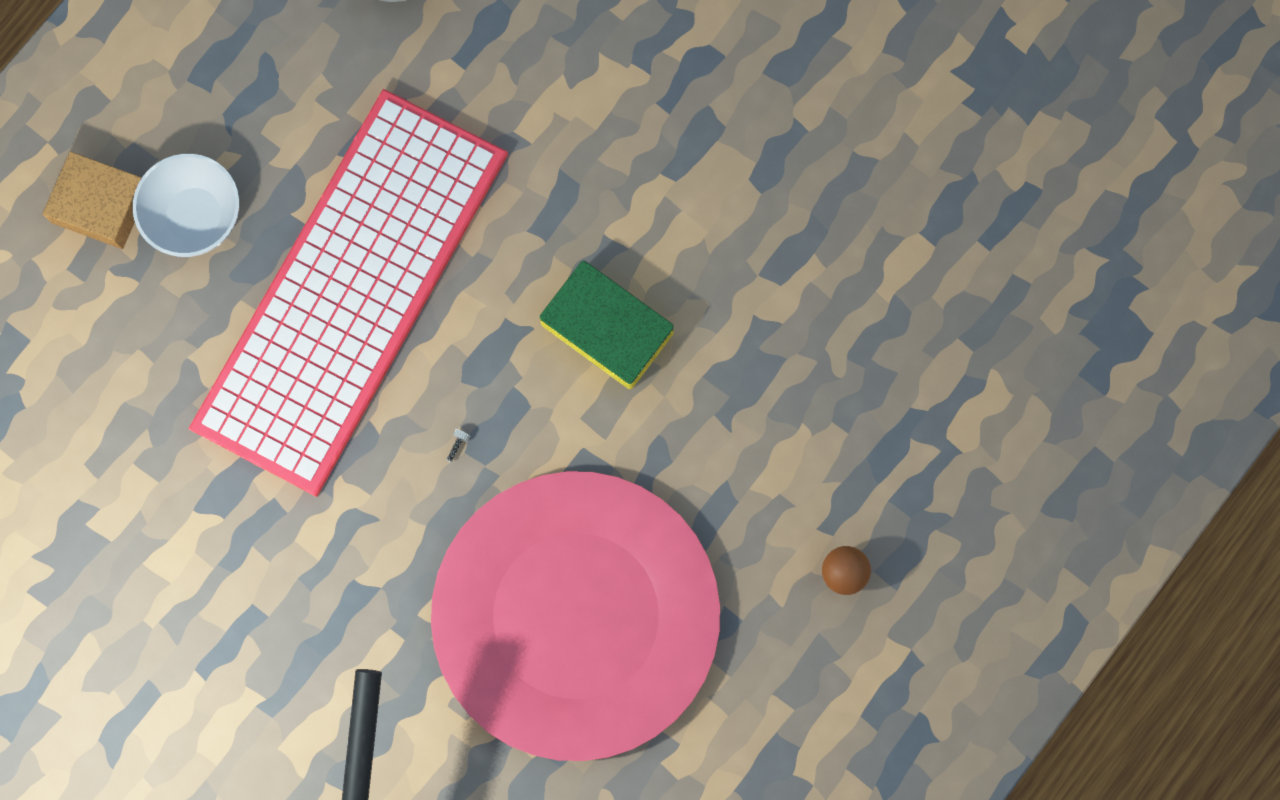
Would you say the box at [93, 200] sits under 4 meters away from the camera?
Yes
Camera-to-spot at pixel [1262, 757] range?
About 2.66 meters
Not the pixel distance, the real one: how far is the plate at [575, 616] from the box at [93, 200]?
About 0.57 meters
